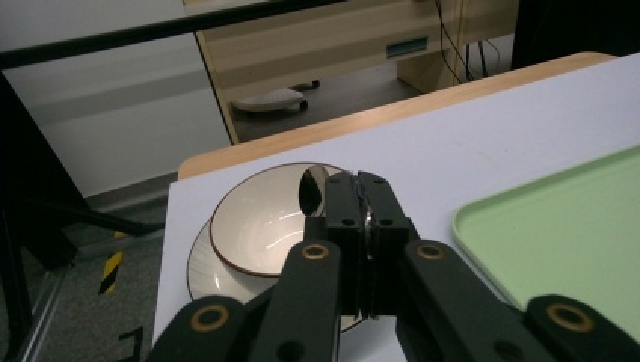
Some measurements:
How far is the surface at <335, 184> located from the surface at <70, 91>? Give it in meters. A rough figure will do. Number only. 1.42
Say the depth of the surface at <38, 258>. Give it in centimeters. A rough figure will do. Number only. 117
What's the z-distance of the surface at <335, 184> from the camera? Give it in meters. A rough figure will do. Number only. 0.11
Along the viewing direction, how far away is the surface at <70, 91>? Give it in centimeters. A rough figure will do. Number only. 116
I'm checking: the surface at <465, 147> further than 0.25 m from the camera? yes
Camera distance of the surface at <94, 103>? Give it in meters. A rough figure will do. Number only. 1.21
